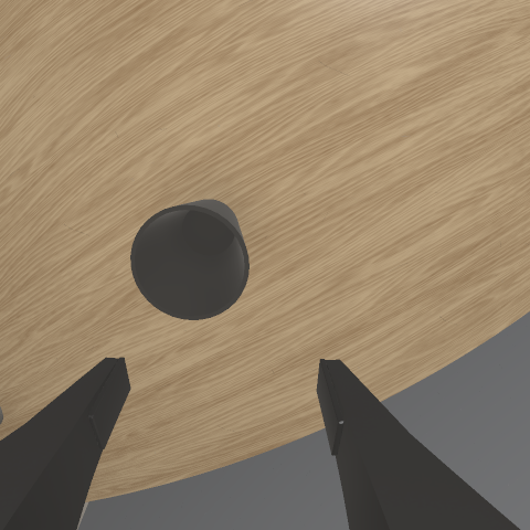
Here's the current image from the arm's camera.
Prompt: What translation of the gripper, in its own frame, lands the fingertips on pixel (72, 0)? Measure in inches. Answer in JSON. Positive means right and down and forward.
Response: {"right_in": -6.2, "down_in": -8.8, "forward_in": 8.7}

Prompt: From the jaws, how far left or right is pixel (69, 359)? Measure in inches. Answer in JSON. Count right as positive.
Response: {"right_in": -7.8}

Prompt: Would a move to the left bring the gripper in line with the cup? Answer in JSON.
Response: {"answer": true}

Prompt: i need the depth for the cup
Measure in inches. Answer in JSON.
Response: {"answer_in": 12.0}

